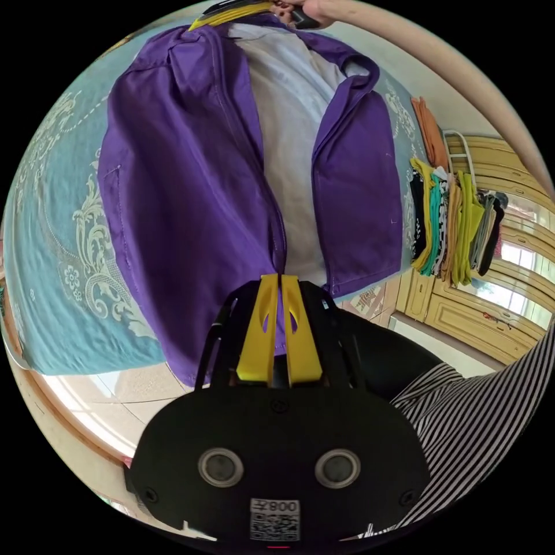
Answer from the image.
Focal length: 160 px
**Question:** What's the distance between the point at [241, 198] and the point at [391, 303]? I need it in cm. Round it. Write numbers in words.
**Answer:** two hundred one centimetres

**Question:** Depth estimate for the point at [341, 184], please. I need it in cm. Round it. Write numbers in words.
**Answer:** twenty-five centimetres

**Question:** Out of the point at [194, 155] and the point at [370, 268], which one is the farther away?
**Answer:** the point at [370, 268]

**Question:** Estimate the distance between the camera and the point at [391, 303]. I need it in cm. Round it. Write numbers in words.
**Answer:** one hundred sixty-one centimetres

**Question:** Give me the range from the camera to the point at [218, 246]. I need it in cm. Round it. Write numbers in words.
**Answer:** twenty centimetres

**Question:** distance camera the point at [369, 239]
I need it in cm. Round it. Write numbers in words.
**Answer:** thirty-one centimetres

